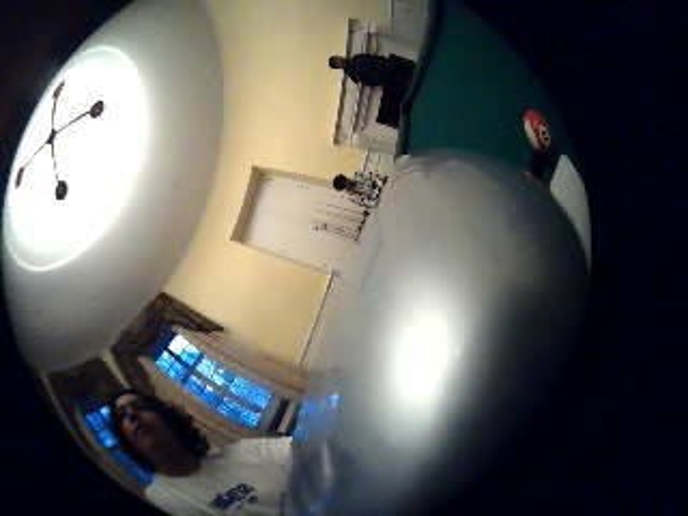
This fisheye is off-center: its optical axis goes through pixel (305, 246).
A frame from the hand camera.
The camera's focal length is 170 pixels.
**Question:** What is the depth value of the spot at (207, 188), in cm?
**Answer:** Approx. 316 centimetres

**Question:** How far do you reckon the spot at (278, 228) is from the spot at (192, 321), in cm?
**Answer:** Approx. 216 centimetres

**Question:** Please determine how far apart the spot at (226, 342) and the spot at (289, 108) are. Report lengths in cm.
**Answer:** Approx. 382 centimetres

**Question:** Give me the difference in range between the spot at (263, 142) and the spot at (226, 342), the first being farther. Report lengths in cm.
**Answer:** Approx. 59 centimetres

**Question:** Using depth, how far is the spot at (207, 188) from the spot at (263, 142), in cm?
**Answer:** Approx. 156 centimetres

